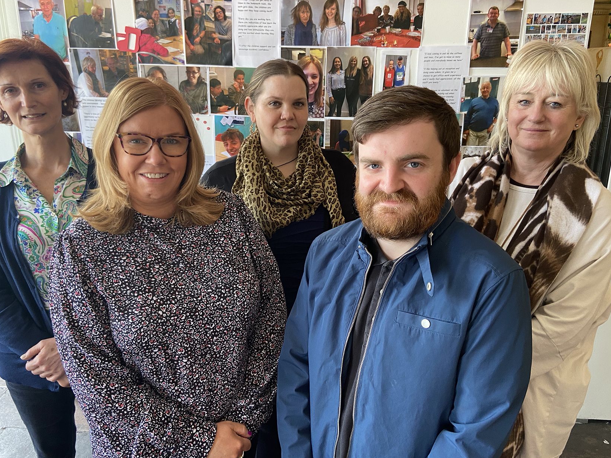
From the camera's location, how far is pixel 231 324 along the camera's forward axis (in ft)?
4.32

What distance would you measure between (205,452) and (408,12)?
2.16 metres

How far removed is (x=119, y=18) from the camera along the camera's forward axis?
2438 millimetres

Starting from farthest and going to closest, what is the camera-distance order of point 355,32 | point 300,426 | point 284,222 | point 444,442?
point 355,32
point 284,222
point 300,426
point 444,442

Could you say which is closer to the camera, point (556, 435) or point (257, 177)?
point (556, 435)

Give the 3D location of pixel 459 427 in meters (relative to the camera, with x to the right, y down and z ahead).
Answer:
(0.34, 0.44, 1.00)

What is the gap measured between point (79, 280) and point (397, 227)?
829 millimetres

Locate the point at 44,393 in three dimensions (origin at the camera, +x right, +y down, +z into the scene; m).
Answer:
(-0.91, 0.58, 1.60)

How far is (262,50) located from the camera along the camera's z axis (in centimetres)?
242

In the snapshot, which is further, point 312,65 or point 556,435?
point 312,65

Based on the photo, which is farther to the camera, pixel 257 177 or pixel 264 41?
pixel 264 41

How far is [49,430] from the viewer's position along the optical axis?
165 centimetres

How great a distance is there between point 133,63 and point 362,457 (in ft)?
7.60

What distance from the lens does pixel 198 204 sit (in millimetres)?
1390

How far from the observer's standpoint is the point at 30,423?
1.64 meters

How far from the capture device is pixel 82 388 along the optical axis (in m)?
1.21

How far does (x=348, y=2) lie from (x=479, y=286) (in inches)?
73.0

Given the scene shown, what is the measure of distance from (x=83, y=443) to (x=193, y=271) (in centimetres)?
188

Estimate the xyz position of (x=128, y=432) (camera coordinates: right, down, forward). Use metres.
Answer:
(-0.48, 0.55, 1.23)

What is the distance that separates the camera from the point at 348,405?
113 cm

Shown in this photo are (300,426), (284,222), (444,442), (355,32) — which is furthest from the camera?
(355,32)

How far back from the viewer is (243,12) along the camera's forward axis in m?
2.37

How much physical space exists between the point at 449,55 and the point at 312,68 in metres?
0.72
